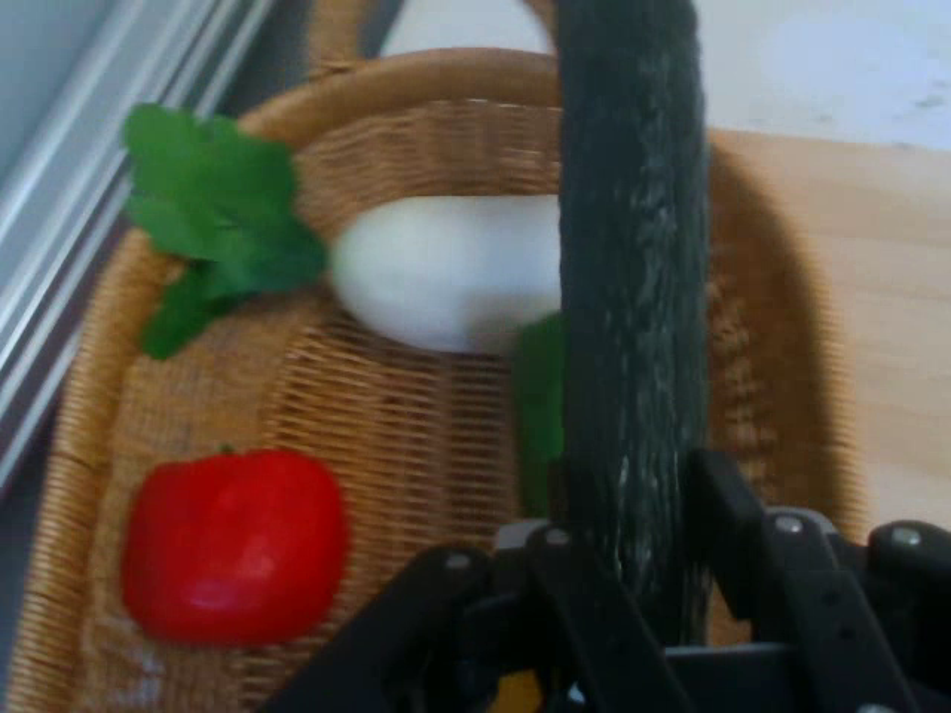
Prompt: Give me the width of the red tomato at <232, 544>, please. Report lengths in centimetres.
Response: Just about 7 centimetres.

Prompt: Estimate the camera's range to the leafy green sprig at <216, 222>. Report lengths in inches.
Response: It's about 13 inches away.

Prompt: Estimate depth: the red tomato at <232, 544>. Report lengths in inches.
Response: Approximately 11 inches.

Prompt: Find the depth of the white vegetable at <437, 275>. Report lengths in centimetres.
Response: 32 centimetres or so.

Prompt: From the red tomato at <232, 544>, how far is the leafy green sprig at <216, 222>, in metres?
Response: approx 0.12 metres

